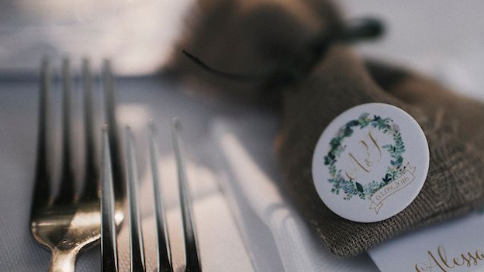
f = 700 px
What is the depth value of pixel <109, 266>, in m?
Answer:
About 0.189 m from the camera.
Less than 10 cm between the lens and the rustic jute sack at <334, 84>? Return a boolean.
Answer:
False
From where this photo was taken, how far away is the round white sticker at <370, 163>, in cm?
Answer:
Around 19.9 cm.
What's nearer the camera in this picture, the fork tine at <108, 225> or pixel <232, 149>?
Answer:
That's the fork tine at <108, 225>.
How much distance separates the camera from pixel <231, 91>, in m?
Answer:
0.272 m.
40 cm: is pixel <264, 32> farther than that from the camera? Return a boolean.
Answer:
False
